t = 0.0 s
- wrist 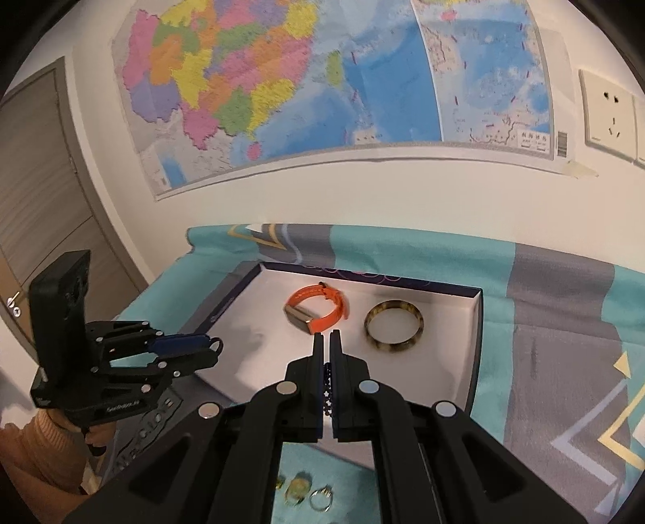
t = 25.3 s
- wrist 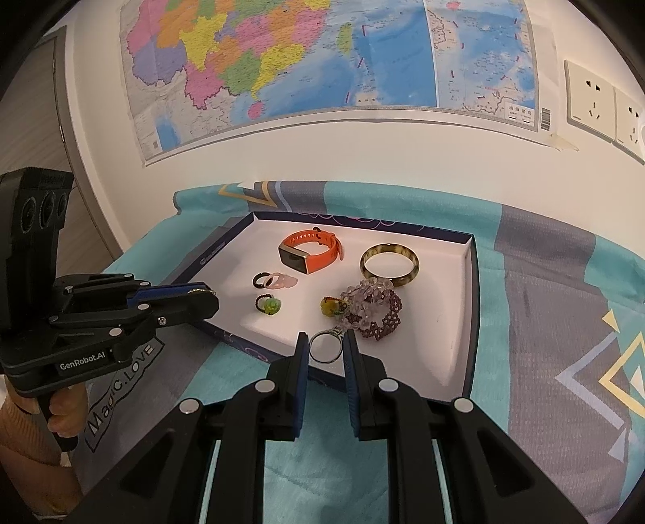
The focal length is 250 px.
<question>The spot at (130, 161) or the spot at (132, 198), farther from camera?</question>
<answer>spot at (132, 198)</answer>
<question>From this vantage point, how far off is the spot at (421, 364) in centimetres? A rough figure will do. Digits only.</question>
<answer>17</answer>
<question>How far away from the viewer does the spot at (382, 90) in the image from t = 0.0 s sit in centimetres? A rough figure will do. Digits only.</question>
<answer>21</answer>
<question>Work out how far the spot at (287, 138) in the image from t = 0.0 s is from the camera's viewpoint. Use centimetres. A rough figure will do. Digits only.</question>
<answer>30</answer>
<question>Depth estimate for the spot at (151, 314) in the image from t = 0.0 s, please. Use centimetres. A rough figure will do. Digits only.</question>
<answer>38</answer>
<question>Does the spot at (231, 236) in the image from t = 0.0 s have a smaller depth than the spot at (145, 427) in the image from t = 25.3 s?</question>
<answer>No</answer>
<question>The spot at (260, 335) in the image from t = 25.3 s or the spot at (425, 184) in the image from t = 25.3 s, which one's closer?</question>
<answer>spot at (260, 335) in the image from t = 25.3 s</answer>
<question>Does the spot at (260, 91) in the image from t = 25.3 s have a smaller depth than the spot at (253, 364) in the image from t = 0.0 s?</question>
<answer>No</answer>
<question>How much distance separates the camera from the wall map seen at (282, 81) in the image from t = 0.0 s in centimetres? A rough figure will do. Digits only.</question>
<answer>24</answer>
